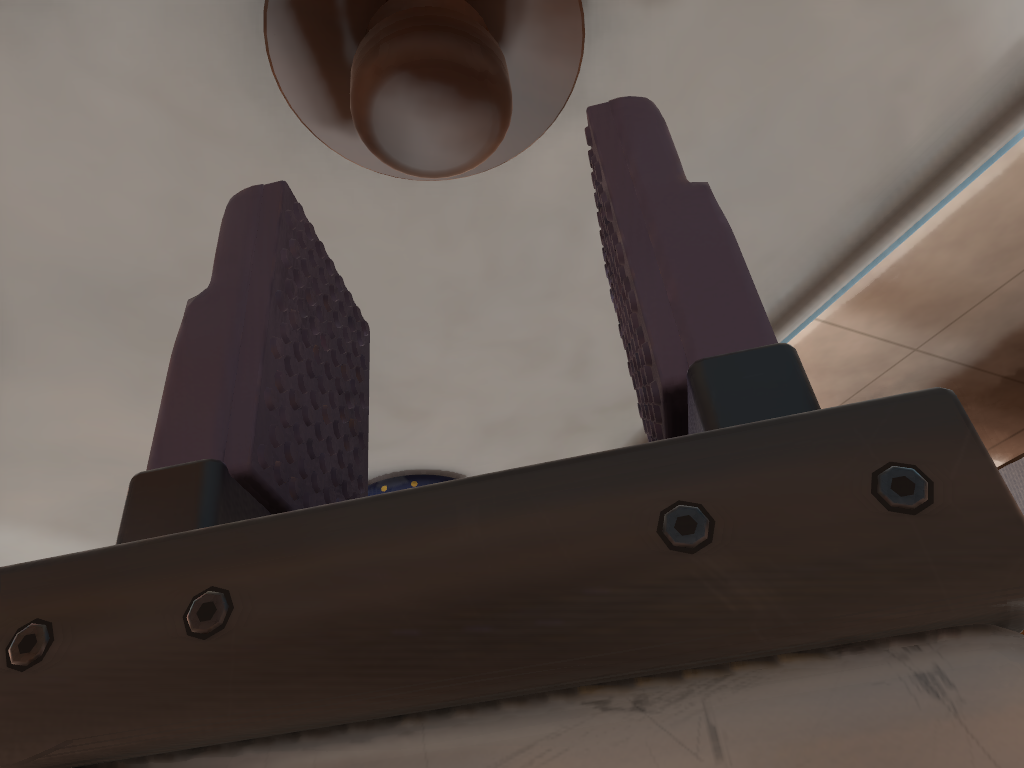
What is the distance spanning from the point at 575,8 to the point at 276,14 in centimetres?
5.3

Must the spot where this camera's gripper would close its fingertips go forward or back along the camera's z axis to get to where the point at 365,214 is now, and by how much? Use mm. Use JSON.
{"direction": "forward", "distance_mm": 55}

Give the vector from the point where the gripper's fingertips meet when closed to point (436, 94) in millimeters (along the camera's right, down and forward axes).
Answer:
(-4, -22, -5)

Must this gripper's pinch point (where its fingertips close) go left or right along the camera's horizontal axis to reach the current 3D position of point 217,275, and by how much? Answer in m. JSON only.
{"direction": "left", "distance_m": 0.033}

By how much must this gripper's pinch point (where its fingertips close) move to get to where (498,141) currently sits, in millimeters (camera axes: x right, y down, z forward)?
(6, -17, 4)

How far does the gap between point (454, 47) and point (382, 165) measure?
0.145ft

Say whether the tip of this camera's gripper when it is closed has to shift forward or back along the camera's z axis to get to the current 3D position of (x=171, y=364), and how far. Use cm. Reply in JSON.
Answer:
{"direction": "back", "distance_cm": 3.2}

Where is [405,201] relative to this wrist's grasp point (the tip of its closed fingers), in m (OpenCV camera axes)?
(-0.017, -0.018, 0.053)

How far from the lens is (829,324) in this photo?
1527mm

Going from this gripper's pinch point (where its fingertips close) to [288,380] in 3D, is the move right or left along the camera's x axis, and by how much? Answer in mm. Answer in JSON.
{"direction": "left", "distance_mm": 22}

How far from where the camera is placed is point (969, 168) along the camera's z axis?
18.1 cm

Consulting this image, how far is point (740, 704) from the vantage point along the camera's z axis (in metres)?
0.054

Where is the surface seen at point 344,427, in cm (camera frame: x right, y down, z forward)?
(-2.7, 0.7, 11.9)

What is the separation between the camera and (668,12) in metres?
0.150

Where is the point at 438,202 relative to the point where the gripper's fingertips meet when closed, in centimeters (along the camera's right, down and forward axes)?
(-1.0, -1.8, 5.4)

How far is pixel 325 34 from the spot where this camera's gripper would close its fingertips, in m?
0.045

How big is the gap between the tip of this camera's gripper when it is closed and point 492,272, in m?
0.076

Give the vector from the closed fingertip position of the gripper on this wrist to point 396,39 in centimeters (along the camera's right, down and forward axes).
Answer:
(-1.0, -2.8, -1.0)

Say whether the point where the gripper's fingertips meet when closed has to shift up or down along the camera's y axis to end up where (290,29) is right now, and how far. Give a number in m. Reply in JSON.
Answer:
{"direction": "up", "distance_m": 0.037}

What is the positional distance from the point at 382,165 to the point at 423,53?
0.043 metres
